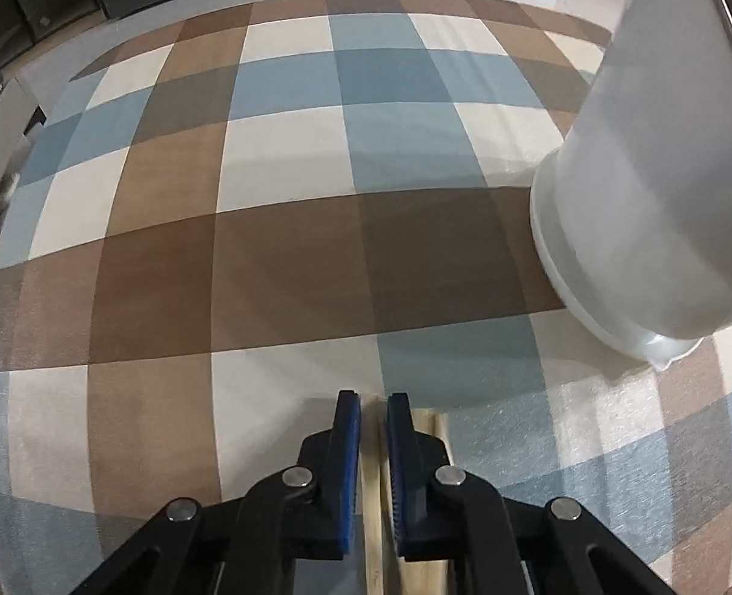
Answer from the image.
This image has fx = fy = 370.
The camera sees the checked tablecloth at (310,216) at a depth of 15.4 centimetres.
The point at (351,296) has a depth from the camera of 14.1 centimetres.
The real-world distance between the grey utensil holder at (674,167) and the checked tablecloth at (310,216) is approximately 13.4 centimetres.
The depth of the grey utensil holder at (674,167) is 6.6 centimetres.
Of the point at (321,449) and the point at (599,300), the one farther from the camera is the point at (599,300).
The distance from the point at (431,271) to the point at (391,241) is 2.0 centimetres.
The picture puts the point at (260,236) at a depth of 15.0 centimetres.
